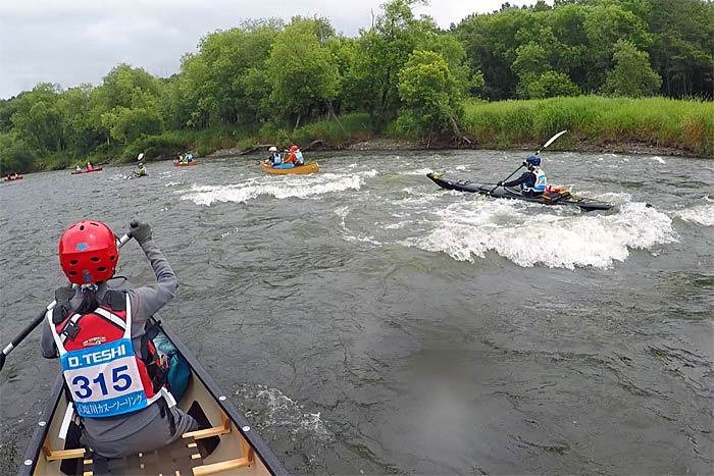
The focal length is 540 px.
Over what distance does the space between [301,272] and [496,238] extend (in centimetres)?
365

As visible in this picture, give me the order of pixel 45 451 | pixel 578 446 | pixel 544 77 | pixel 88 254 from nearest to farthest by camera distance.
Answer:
pixel 88 254, pixel 45 451, pixel 578 446, pixel 544 77

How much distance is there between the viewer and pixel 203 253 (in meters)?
10.9

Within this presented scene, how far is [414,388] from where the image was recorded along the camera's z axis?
5.75 meters

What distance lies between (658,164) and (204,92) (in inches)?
1370

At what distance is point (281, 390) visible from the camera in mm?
5844

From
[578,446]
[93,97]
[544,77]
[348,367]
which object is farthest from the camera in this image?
[93,97]

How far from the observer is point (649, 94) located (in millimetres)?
29719

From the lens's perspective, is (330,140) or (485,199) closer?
(485,199)

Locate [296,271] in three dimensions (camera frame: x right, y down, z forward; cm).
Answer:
(-107, 59, 946)

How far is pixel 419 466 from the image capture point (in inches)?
182

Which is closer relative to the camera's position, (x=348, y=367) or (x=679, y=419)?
(x=679, y=419)

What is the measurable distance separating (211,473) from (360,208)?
10450 mm

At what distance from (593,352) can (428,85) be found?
78.9ft

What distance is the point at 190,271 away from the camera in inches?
387

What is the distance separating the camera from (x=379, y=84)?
3394 cm

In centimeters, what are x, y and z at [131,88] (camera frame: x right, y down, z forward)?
(-2097, -1392, 4981)

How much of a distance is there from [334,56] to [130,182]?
17722 millimetres

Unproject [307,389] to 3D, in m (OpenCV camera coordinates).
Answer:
(-0.54, 1.65, 5.84)

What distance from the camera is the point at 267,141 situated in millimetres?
37875

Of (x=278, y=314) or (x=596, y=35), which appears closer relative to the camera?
(x=278, y=314)

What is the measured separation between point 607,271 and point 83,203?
58.7 feet

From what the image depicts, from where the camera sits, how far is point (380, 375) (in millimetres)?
6039
